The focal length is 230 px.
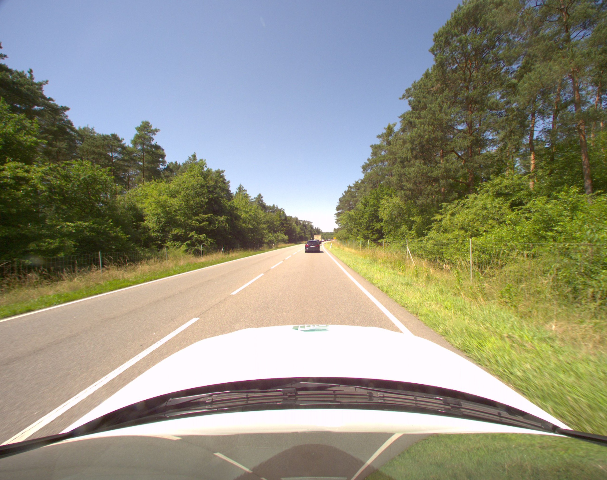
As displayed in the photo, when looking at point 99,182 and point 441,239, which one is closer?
point 441,239

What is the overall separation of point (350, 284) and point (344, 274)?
7.50ft

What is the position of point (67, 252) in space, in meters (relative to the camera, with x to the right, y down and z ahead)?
(-13.69, 0.79, 12.93)

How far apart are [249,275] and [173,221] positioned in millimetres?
22525

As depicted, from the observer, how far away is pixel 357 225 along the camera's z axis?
3988 centimetres

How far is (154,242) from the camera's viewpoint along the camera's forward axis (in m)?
25.0

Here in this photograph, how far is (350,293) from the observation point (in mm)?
6486

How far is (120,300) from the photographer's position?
6.06m

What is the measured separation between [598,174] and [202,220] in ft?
102

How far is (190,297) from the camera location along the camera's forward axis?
620 centimetres

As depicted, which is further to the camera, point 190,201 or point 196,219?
point 190,201

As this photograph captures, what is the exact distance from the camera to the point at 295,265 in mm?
13845

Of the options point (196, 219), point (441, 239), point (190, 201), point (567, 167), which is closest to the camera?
point (441, 239)

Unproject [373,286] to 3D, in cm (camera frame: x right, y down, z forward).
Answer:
(213, 151, 737)

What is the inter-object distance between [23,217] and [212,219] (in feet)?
50.5

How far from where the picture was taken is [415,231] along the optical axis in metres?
21.0

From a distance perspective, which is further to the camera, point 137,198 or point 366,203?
point 366,203

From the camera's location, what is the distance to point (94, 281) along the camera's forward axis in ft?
29.7

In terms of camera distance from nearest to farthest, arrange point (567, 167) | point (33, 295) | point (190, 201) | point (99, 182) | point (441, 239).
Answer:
point (33, 295) < point (441, 239) < point (567, 167) < point (99, 182) < point (190, 201)

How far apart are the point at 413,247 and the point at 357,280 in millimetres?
14026

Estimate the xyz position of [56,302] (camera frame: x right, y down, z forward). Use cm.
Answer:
(-650, 162, 587)

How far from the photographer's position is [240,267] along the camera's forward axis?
13.4m

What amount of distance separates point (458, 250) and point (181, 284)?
12.7m
